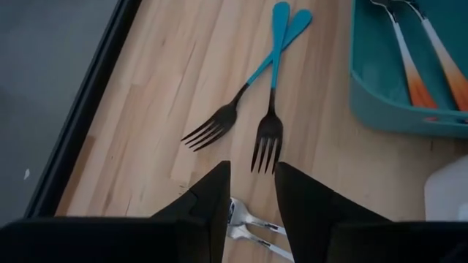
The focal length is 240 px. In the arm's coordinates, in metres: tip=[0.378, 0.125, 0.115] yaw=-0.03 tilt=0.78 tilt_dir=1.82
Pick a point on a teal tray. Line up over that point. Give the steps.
Teal tray: pixel (382, 109)
Going straight down, the gripper lands at: (282, 203)
Gap right in the picture ≈ 0.079 m
Gap up in the picture ≈ 0.053 m
Picture right, in the arm's axes = (cos(yaw), sin(yaw)) = (cos(-0.03), sin(-0.03)) = (1.000, -0.030)
Picture up, in the arm's axes = (-sin(yaw), cos(yaw)) = (0.030, 1.000)
Move = gap right × picture right + gap up × picture up = 0.079 × (1.000, -0.030) + 0.053 × (0.030, 1.000) = (0.081, 0.051) m
Goal = tip + move = (0.378, 0.125) + (0.081, 0.051) = (0.459, 0.176) m
Length of the move = √(0.081² + 0.051²) = 0.096 m
Lined up before the move (within 0.02 m)? 0.096 ≥ 0.02, so no
